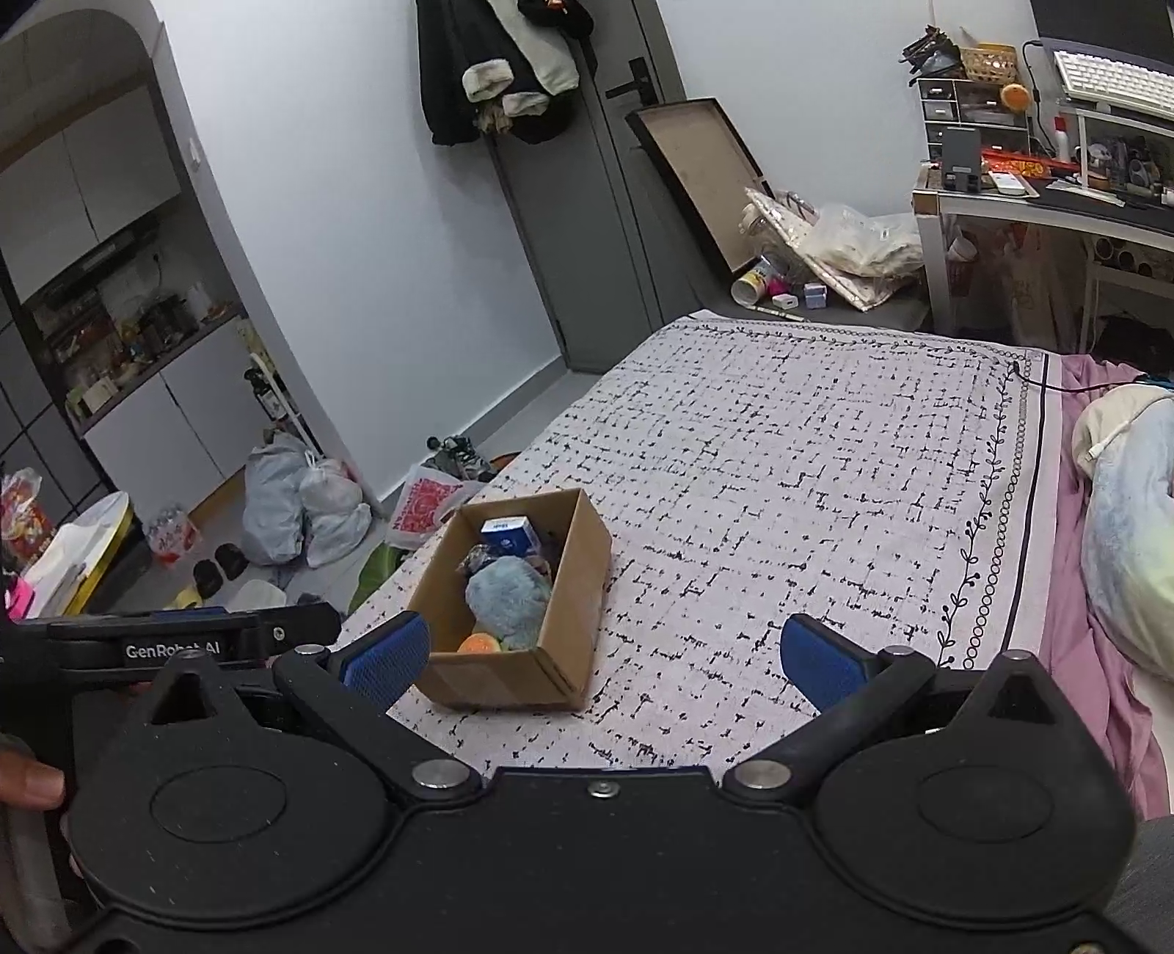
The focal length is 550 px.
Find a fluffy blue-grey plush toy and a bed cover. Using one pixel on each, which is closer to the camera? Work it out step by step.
Fluffy blue-grey plush toy: pixel (507, 597), depth ≈ 48.5 cm
Bed cover: pixel (866, 481), depth ≈ 53.5 cm
Depths: 48.5 < 53.5
Answer: fluffy blue-grey plush toy
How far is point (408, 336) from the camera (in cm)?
159.1
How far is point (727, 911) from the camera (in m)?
0.036
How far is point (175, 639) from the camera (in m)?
0.131
